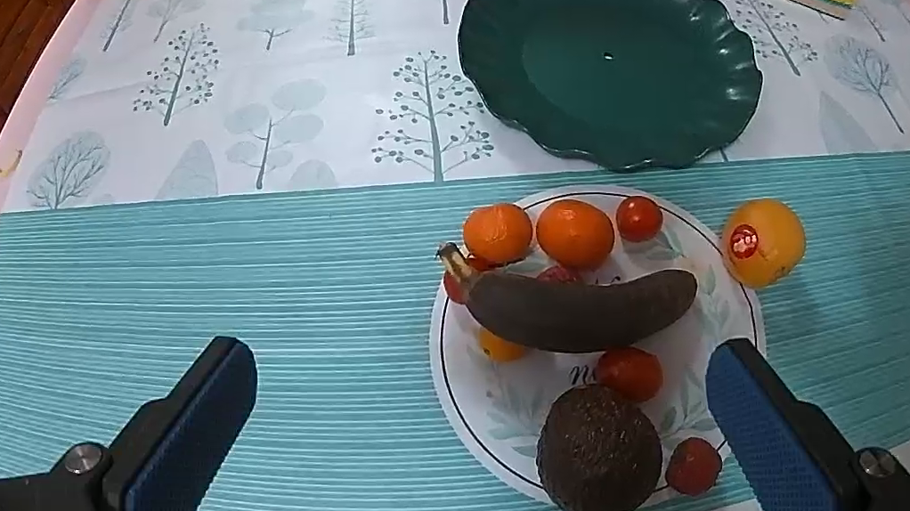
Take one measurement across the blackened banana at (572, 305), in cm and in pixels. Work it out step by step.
Real size ≈ 3.8 cm
Edge pixels: (572, 278), (572, 353)
Size in the image = 353 − 278 = 75 px
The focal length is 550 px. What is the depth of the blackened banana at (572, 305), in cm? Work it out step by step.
Distance = focal length × real size ÷ size in the image = 550 × 3.8 ÷ 75 = 27.9 cm
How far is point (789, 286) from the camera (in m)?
0.32
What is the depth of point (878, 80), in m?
0.43
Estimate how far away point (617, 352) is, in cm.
27.6
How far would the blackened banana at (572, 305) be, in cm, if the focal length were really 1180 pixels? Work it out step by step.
Distance = focal length × real size ÷ size in the image = 1180 × 3.8 ÷ 75 = 59.8 cm
